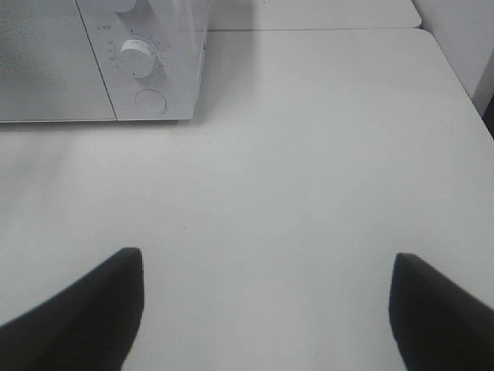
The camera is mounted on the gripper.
* **end effector line-up move for the microwave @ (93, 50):** left 177 mm; up 31 mm
* **the microwave distance from lens:** 442 mm
